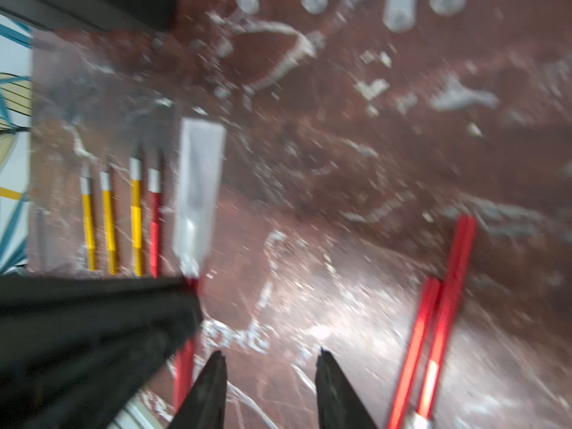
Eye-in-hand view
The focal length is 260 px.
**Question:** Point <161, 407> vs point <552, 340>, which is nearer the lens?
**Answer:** Point <552, 340>

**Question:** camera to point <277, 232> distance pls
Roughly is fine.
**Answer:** 7 inches

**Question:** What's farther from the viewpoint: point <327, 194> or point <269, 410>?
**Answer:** Point <269, 410>

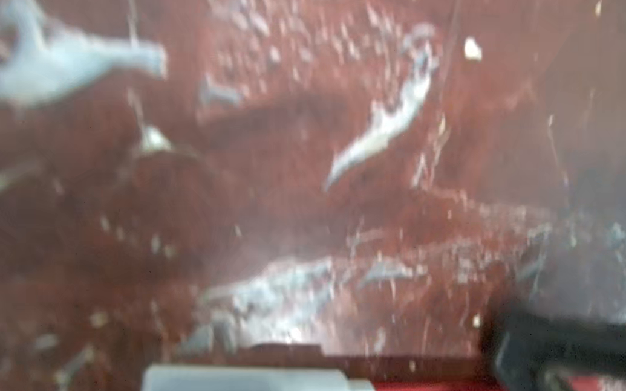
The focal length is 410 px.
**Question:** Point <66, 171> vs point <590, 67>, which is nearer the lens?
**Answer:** Point <66, 171>

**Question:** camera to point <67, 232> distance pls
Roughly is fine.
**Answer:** 3 inches

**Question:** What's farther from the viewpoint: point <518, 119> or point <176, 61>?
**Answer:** Point <518, 119>

